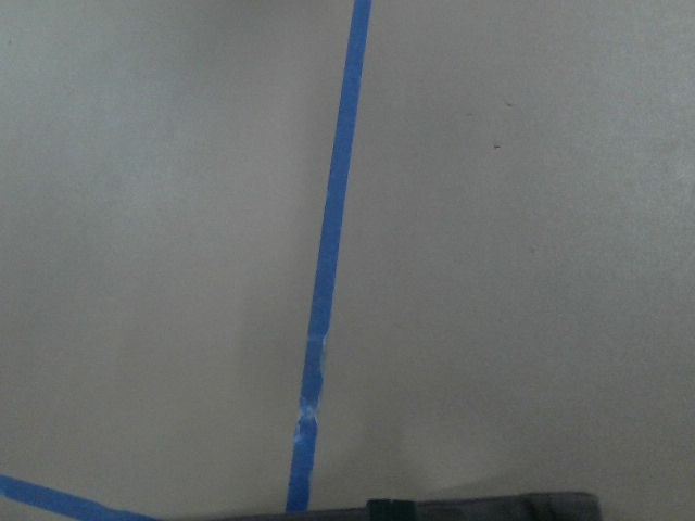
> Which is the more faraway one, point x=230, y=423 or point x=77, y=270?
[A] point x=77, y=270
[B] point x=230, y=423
A
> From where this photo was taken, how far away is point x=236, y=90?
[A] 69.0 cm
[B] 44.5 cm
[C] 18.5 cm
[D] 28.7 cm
D
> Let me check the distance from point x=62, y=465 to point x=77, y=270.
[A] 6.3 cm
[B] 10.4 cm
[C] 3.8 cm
B
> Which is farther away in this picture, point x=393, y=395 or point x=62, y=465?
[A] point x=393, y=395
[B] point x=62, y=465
B
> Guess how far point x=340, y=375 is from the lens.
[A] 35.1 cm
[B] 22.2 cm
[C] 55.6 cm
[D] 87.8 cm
B
